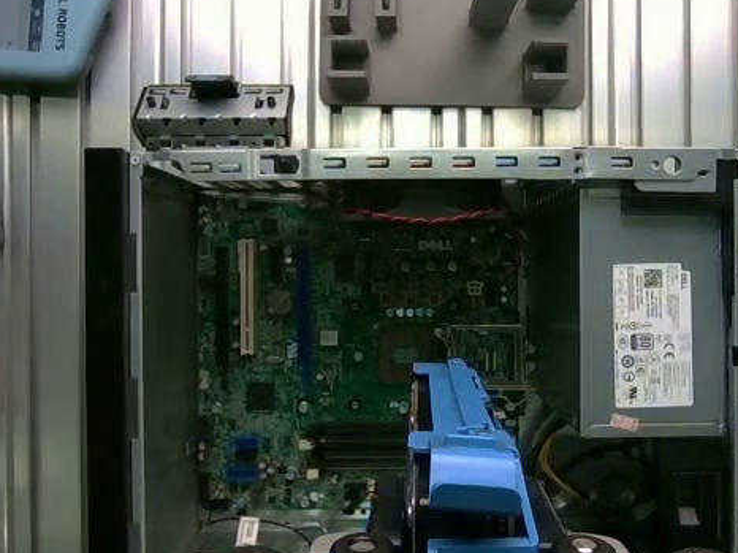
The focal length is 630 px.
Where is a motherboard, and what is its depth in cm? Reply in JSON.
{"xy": [323, 301], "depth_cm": 47.2}
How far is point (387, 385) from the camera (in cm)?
47.2
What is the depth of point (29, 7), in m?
0.46
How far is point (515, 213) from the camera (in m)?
0.46
